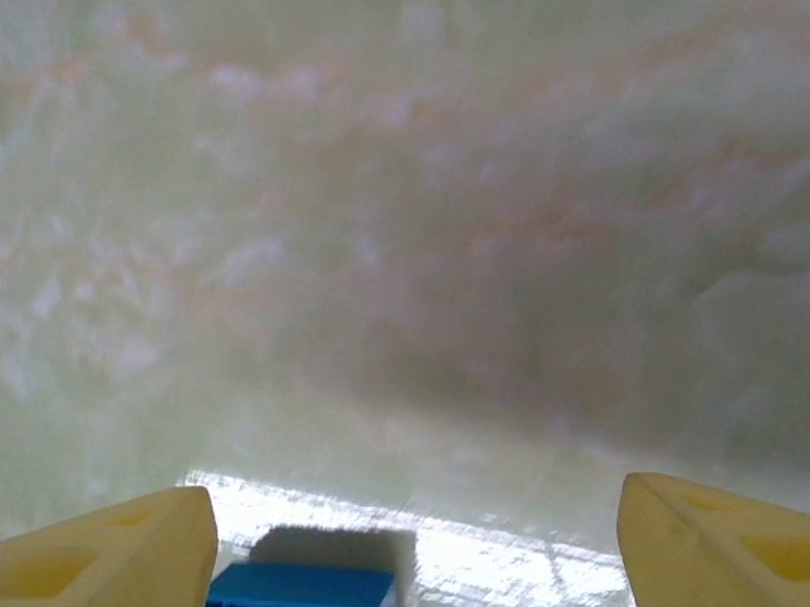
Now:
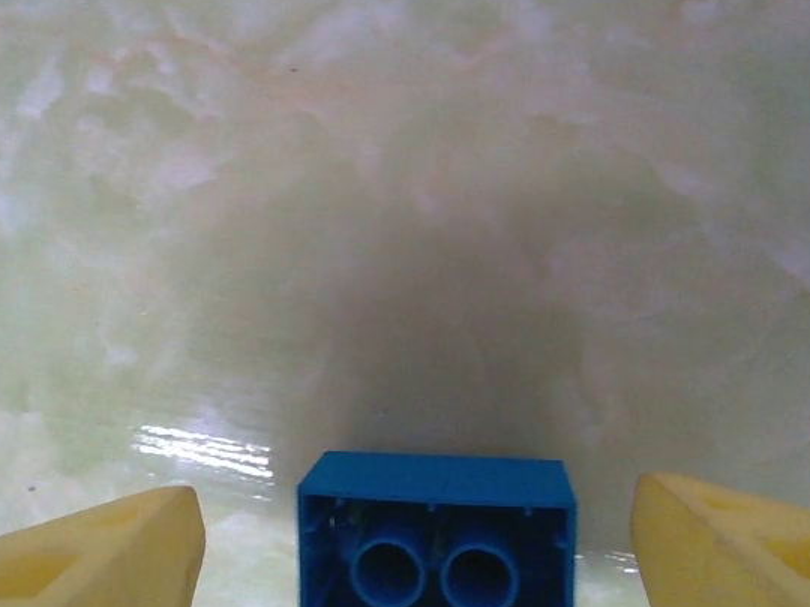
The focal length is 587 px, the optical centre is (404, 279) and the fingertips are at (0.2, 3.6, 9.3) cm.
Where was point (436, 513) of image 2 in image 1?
out of view
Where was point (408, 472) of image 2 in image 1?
[278, 584]
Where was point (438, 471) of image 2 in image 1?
[299, 582]
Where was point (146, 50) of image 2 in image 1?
[116, 270]
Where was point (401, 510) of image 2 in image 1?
out of view
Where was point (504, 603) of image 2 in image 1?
out of view
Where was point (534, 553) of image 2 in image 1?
out of view
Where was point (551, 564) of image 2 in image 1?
out of view
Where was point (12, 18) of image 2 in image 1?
[30, 248]
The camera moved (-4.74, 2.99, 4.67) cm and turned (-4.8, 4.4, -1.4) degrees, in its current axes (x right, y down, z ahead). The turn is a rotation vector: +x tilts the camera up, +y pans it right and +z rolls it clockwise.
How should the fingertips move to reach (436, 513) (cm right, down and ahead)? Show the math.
In image 1: out of view, so can't triangulate
Estimated depth ≈ 10.9 cm
Right of the camera = (x − centre x) × depth ÷ focal length = (436 − 404) × 10.9 ÷ 587 = 0.6 cm
Down from the camera = (y − centre y) × depth ÷ focal length = (513 − 279) × 10.9 ÷ 587 = 4.3 cm
From the fingertips = (right, down, depth) − fingertips = (0.6, 4.3, 10.9) − (0.2, 3.6, 9.3) = (0.4, 0.7, 1.6) cm
Between the fingers? maybe
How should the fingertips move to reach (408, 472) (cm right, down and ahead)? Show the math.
In image 1: (278, 584)
Lens distortion: small
Without the rotation = (278, 584) rotated by (4.8, -4.4, 1.4) degrees = (229, 526)
Parallax in x = 229 − 408 = -179 px
Pixels from centre = 229 − 404 = -175 px
Depth = (focal length × move right − pixels from centre × move ahead) ÷ parallax = (587 × (-4.74) − (-175) × 4.67) ÷ (-179) = (-2782.38 − (-817.25)) ÷ (-179) = -1965.13 ÷ (-179) = 11.0 cm
Right of the camera = (x − centre x) × depth ÷ focal length = (408 − 404) × 11.0 ÷ 587 = 0.1 cm
Down from the camera = (y − centre y) × depth ÷ focal length = (472 − 279) × 11.0 ÷ 587 = 3.6 cm
From the fingertips = (right, down, depth) − fingertips = (0.1, 3.6, 11.0) − (0.2, 3.6, 9.3) = (-0.1, 0.0, 1.7) cm
Between the fingers? maybe
